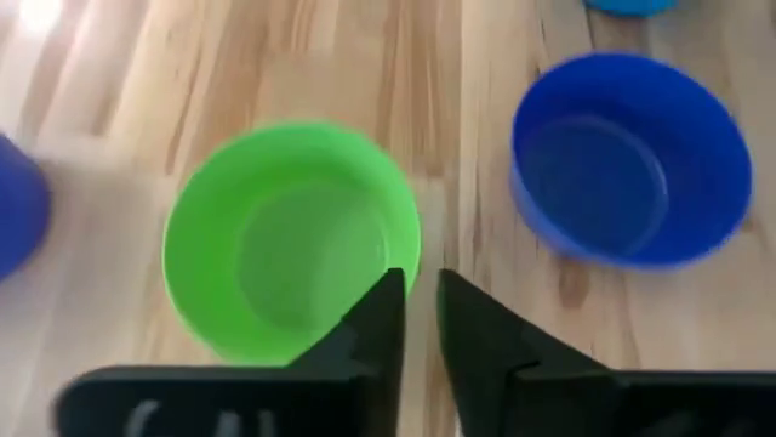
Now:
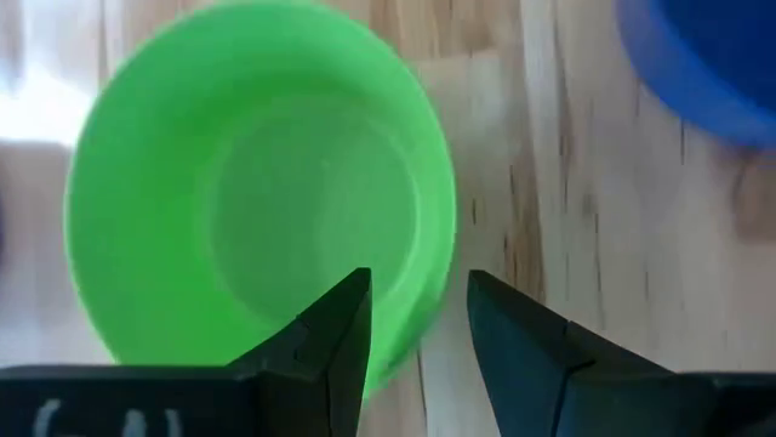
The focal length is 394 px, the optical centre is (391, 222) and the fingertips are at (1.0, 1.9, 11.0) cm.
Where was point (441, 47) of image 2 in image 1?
[413, 171]
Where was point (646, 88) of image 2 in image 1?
[520, 216]
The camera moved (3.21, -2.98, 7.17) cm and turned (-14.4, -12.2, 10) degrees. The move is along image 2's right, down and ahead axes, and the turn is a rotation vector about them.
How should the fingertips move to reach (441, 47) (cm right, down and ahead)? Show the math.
In image 1: (413, 171)
Lens distortion: small
Corrected for the turn = (413, 171) rotated by (14.4, 12.2, -10) degrees = (485, 50)
Shift in x = 485 - 441 = 44 px
Pixels from centre = 485 - 391 = 94 px
Depth = (focal length * move right - pixels from centre * move ahead) / shift = (394 * 3.21 - 94 * 7.17) / 44 = (1264.74 - 673.98) / 44 = 590.76 / 44 = 13.4 cm
Right of the camera = (x - centre x) * depth / focal length = (441 - 391) * 13.4 / 394 = 1.7 cm
Down from the camera = (y - centre y) * depth / focal length = (47 - 222) * 13.4 / 394 = -6.0 cm
From the fingertips = (right, down, depth) - fingertips = (1.7, -6.0, 13.4) - (1.0, 1.9, 11.0) = (0.7, -7.9, 2.4) cm
Between the fingers? no
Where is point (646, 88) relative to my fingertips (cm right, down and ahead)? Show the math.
In image 1: (520, 216)
Lens distortion: small, but the parallax is too slight for a reliable depth
Estimated depth ~ 12.5 cm
Right of the camera = (x - centre x) * depth / focal length = (646 - 391) * 12.5 / 394 = 8.1 cm
Down from the camera = (y - centre y) * depth / focal length = (88 - 222) * 12.5 / 394 = -4.3 cm
From the fingertips = (right, down, depth) - fingertips = (8.1, -4.3, 12.5) - (1.0, 1.9, 11.0) = (7.1, -6.2, 1.5) cm
Between the fingers? no
